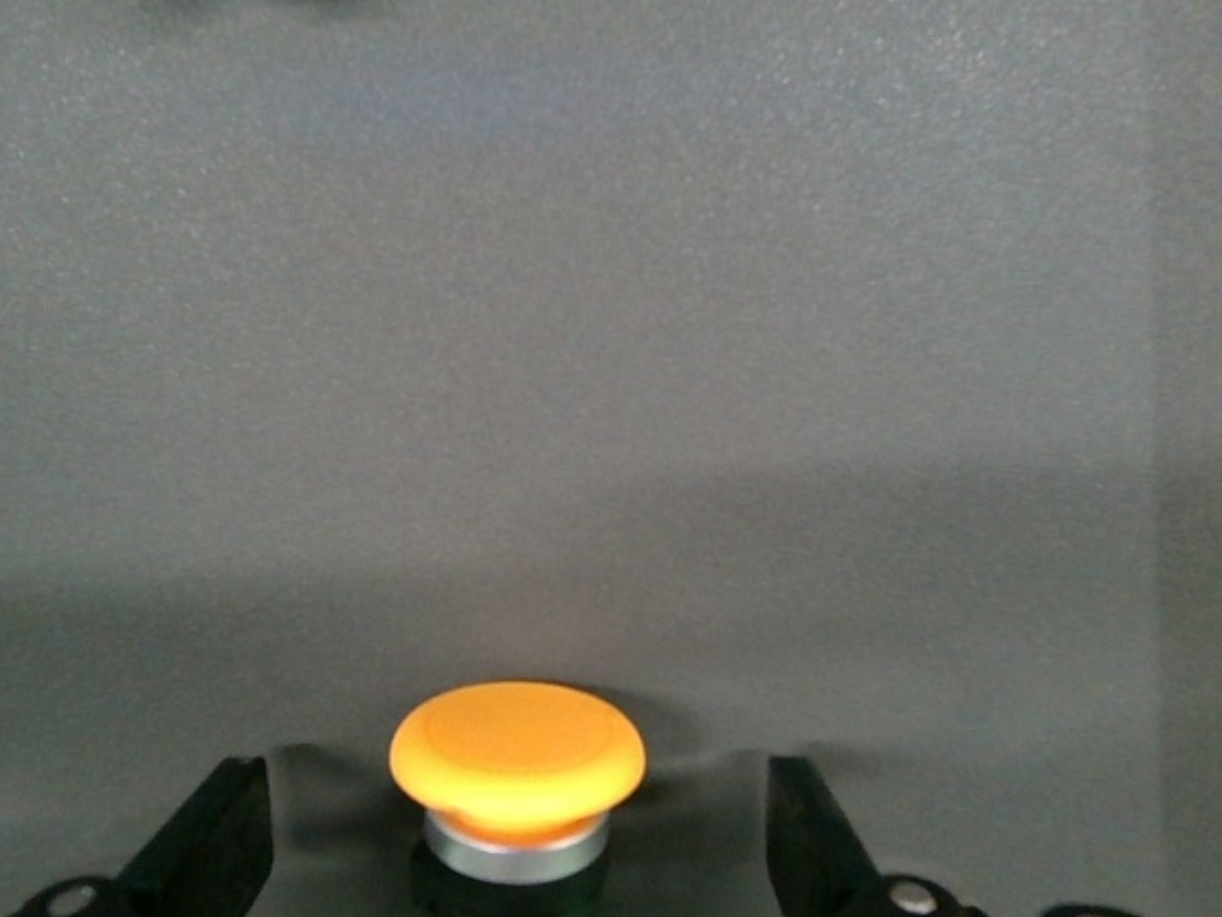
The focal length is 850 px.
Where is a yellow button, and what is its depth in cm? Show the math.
Pixel: (515, 759)
Opposite edges: (390, 763), (645, 763)
Apparent size = 645 - 390 = 255 px
Physical size ≈ 4.0 cm
Depth = focal length * physical size / apparent size = 850 * 4.0 / 255 = 13.3 cm
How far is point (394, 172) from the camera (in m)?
0.138
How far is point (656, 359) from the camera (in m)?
0.143
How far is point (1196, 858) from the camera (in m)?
0.159
